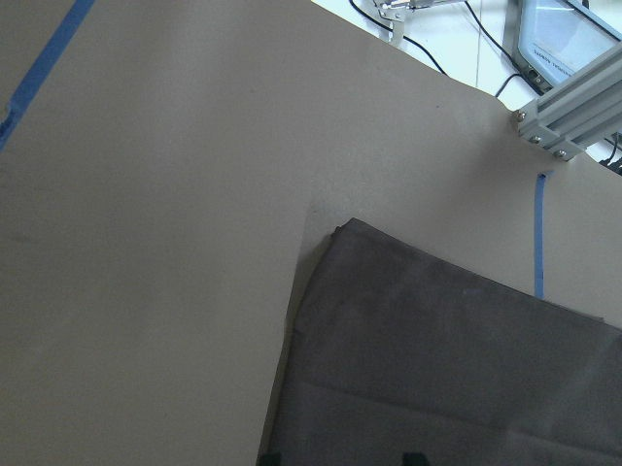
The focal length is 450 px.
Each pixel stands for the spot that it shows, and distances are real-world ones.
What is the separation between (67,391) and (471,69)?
60.2 cm

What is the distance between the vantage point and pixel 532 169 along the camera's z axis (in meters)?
0.43

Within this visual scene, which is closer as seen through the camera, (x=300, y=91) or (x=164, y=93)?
(x=164, y=93)

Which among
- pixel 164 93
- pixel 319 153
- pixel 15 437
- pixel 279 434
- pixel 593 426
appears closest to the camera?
pixel 15 437

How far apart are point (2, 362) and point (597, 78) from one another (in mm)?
446

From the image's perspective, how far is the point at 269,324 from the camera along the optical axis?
276mm

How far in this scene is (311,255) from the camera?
11.94 inches

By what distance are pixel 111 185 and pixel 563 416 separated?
1.192 ft

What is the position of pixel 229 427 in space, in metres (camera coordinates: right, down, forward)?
(-0.045, 0.105, 0.248)

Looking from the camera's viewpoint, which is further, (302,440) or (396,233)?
(396,233)

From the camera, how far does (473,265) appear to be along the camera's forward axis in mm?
360

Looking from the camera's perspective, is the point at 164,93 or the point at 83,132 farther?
the point at 164,93

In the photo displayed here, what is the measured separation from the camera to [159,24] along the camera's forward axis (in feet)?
1.03

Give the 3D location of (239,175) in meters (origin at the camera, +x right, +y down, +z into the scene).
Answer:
(-0.048, -0.040, 0.301)

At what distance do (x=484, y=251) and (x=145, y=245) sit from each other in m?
0.26

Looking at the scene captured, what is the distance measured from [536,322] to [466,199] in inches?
4.53

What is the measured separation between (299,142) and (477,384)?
8.54 inches

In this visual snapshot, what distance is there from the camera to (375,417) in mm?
284

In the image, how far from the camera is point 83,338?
23.3 cm

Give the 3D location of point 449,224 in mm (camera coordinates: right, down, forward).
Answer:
(111, -9, 364)

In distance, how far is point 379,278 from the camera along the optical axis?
319 millimetres

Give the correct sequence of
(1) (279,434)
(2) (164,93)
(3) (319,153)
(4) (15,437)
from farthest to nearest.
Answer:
(3) (319,153), (2) (164,93), (1) (279,434), (4) (15,437)

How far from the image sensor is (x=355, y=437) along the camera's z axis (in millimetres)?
274
